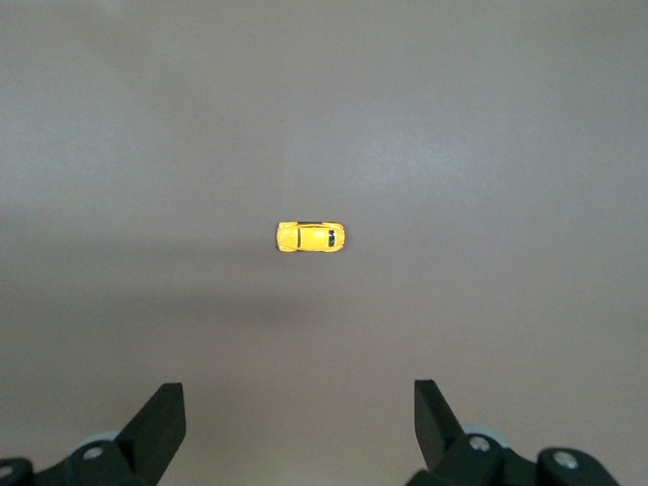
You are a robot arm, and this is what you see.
Q1. How far apart are point x=593, y=195 and point x=300, y=49 in real space, point to point? In cm, please. Tell me briefly.
A1. Around 50.6 cm, point to point.

Q2. distance camera point x=313, y=279
In cm, please. Tell me briefly.
A2. Close to 63.2 cm.

Q3. How far away does point x=64, y=469 sit from the point where this was shot? In cm, please. Tell me briefly.
A3. About 10.4 cm.

Q4. what is distance of point x=593, y=195 to the camera
In cm, please. Tell me briefly.
A4. It's about 60.3 cm away.

Q5. Is it more than 90 cm from the camera to point x=300, y=49? True or false?
A5. false

Q6. i need the depth for point x=381, y=114
In cm, please. Tell me briefly.
A6. Around 59.8 cm.

Q7. How far apart, point to point, are point x=313, y=279 and point x=107, y=288? In cm, please. Tell me briefly.
A7. Around 34.1 cm.

Q8. What's the straight distance from point x=196, y=365 over to point x=381, y=114? In cm, please. Tell me briefly.
A8. Somewhere around 50.5 cm.

